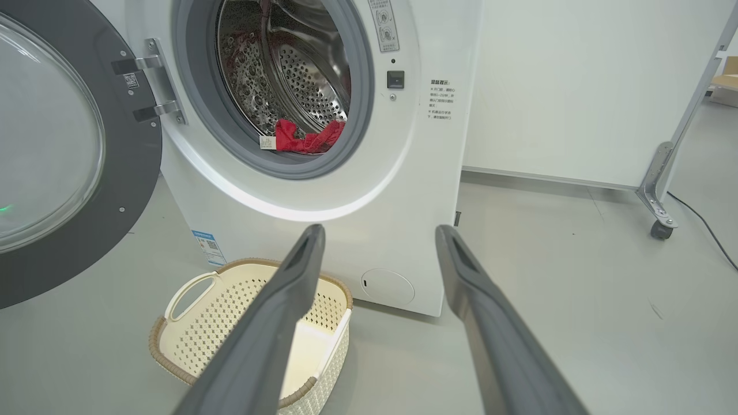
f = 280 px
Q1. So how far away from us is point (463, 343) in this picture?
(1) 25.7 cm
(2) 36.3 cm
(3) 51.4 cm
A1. 3

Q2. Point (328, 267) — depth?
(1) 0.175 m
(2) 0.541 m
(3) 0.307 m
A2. 2

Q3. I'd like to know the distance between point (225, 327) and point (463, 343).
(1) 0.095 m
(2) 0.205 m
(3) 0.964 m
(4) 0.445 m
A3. 4

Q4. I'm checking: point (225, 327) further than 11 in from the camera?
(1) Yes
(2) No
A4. 1

